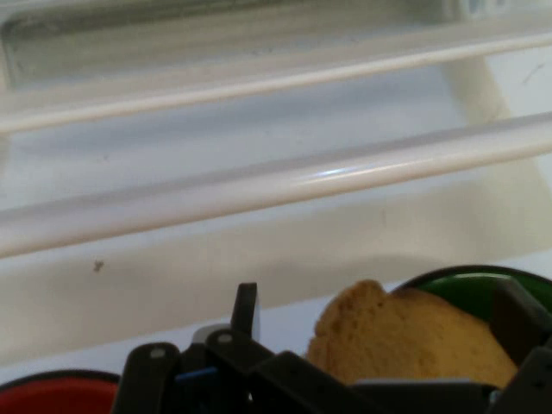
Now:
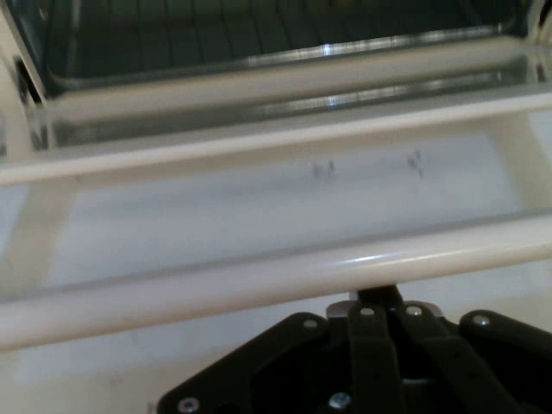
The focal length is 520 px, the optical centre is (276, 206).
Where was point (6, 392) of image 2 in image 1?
out of view
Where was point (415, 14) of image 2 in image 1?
out of view
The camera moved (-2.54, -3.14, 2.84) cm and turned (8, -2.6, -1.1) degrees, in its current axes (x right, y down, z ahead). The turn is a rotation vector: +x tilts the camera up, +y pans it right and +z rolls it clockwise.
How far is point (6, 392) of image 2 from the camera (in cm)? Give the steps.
Same point in image 1: out of view, so can't triangulate
Depth ≈ 29.4 cm
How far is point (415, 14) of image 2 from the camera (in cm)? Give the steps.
Same point in image 1: out of view, so can't triangulate
Depth ≈ 43.6 cm
